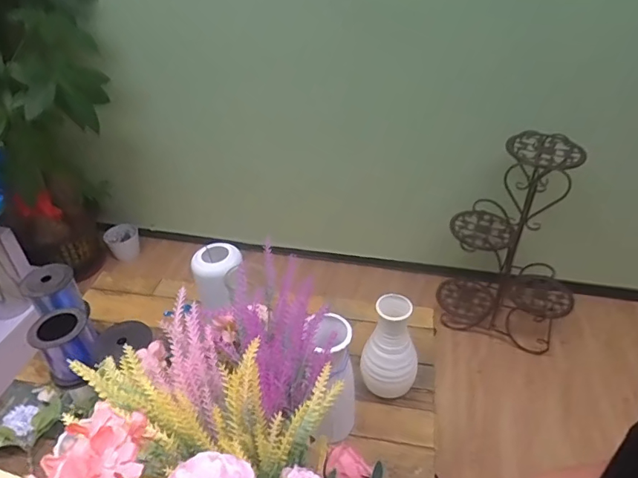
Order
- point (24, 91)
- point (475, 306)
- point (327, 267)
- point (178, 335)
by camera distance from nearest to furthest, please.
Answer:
1. point (178, 335)
2. point (24, 91)
3. point (475, 306)
4. point (327, 267)

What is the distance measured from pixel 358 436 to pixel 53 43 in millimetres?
1720

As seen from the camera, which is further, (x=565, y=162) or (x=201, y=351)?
(x=565, y=162)

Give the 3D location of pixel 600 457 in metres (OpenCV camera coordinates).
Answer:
(0.889, 0.691, 1.472)

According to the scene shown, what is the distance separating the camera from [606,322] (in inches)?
71.72

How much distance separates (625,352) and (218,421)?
184.4 cm

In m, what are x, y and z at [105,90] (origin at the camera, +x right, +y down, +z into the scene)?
(-0.852, -0.593, 1.857)

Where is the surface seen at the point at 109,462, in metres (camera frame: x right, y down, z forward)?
(-0.121, 0.129, 0.270)

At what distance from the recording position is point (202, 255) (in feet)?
2.948

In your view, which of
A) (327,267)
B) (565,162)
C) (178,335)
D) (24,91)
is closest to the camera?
(178,335)

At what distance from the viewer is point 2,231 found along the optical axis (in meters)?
1.977

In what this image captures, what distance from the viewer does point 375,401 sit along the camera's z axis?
0.858 m

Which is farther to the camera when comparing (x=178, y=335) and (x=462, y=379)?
(x=462, y=379)

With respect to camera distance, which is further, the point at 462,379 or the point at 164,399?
the point at 462,379

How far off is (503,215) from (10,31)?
1.942 meters

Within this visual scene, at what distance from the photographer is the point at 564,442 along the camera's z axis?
60.12 inches

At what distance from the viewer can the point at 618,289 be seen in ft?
6.509

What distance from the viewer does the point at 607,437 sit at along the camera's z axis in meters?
1.513

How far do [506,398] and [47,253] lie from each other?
2.014 metres

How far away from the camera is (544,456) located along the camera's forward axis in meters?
1.498

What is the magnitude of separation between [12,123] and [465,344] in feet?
6.394

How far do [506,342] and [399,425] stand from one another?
1.246m

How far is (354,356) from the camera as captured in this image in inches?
36.88
